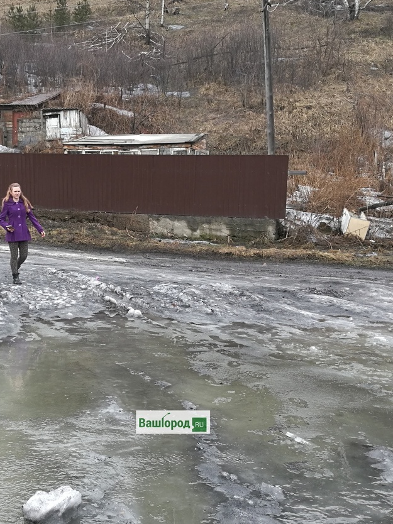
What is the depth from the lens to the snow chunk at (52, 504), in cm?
391.4
